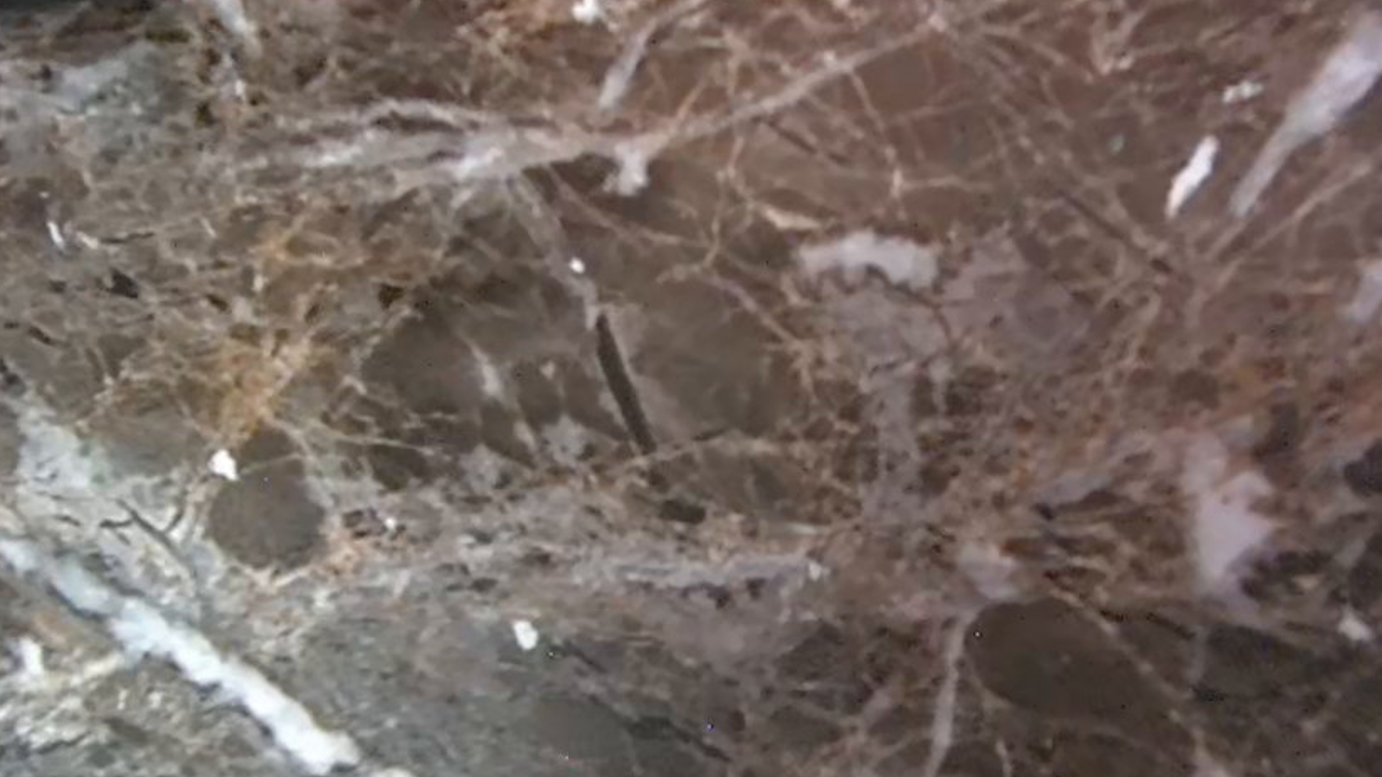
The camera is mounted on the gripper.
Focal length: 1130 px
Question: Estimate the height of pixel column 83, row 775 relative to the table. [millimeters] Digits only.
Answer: 0

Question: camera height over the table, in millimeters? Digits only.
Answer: 128

